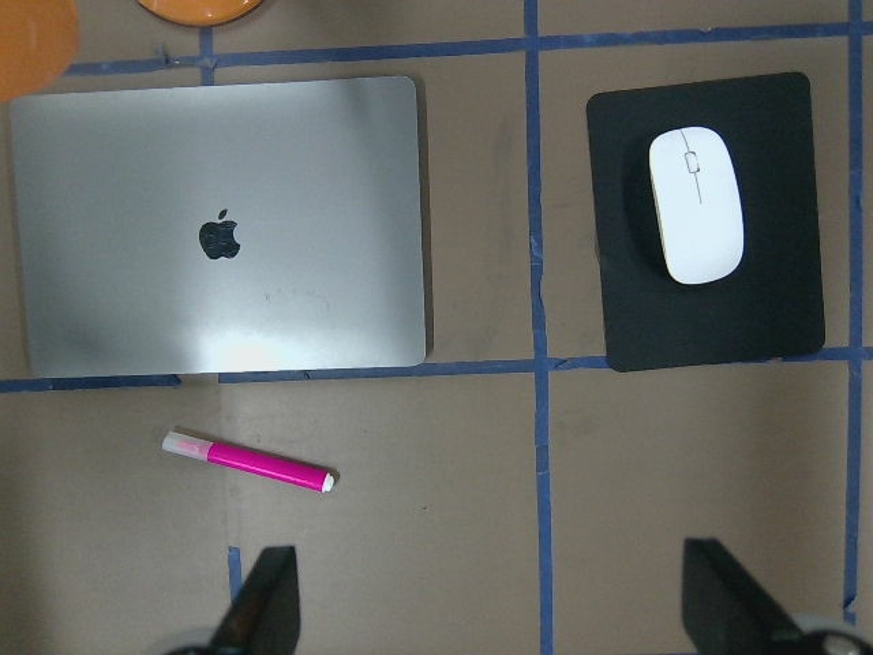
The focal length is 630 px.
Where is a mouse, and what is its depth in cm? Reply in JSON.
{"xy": [696, 190], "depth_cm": 44.9}
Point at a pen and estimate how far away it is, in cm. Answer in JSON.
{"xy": [228, 456], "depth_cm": 49.1}
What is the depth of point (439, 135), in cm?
47.4
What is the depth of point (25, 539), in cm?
50.9
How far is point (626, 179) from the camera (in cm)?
47.3
